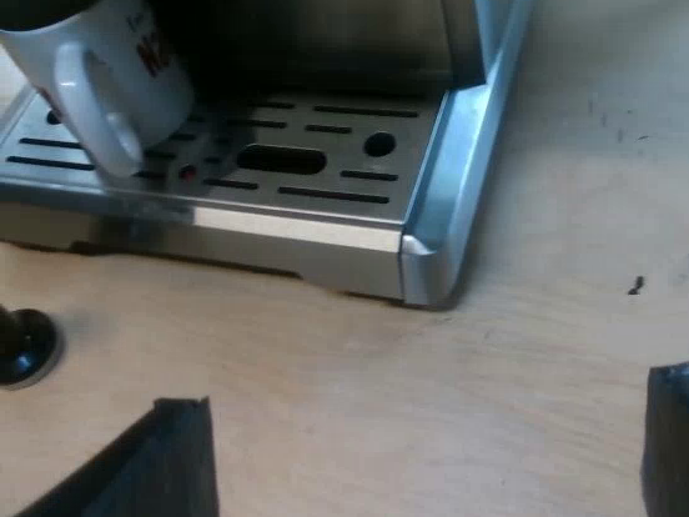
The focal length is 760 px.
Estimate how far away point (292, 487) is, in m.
0.389
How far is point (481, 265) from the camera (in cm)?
44.4
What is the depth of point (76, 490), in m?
0.079
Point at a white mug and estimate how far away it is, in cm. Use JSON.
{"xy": [101, 60], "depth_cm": 40.7}
